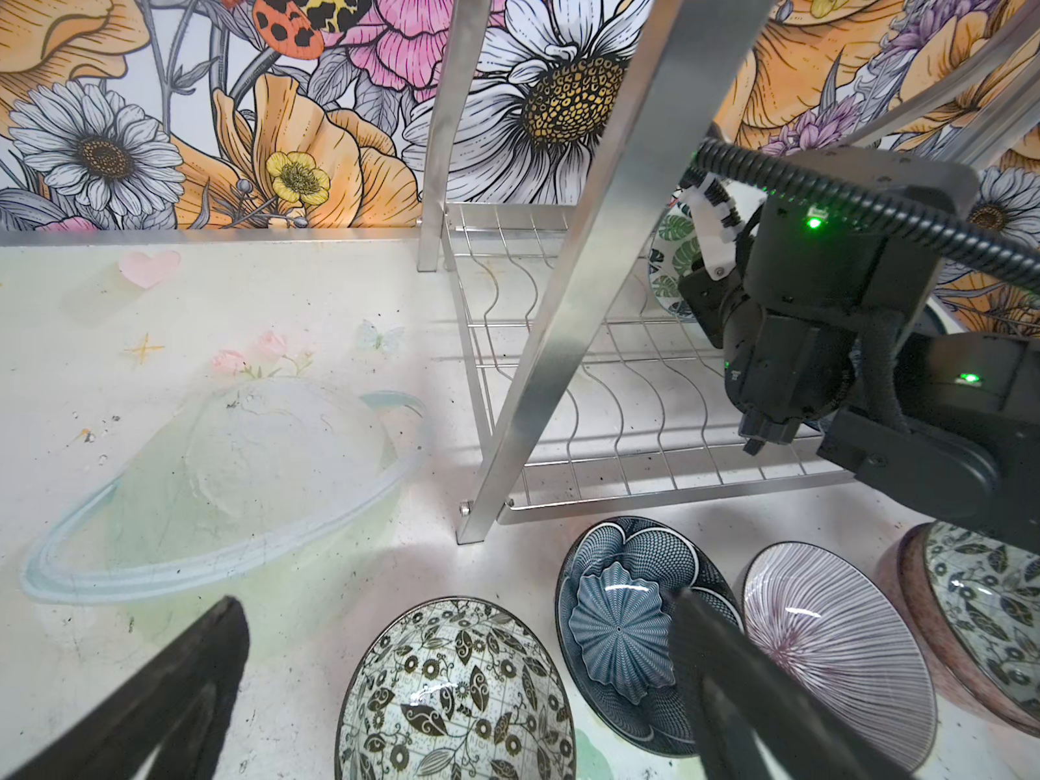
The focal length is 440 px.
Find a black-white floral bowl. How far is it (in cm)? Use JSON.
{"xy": [454, 702], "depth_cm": 26.4}
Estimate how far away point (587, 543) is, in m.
0.283
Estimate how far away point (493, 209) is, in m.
0.457
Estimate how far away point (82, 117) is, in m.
0.379
